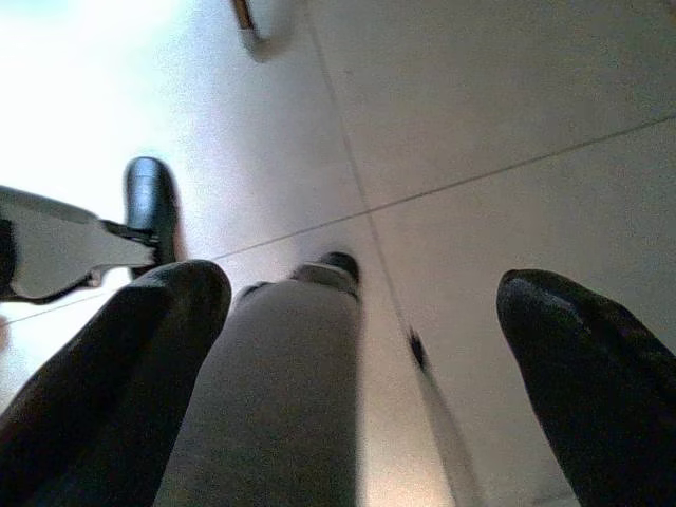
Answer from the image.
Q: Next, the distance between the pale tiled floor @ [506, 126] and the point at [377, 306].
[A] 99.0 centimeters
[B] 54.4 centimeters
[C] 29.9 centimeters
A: C
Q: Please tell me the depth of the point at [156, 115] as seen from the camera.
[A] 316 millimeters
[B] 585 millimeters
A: B
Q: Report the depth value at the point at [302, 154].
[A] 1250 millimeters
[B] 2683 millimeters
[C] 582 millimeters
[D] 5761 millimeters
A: C
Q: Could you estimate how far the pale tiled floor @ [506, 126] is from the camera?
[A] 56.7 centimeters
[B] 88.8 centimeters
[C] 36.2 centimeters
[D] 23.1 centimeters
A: A
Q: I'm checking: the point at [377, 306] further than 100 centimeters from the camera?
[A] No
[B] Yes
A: A
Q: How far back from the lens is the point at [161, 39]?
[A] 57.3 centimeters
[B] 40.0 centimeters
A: A
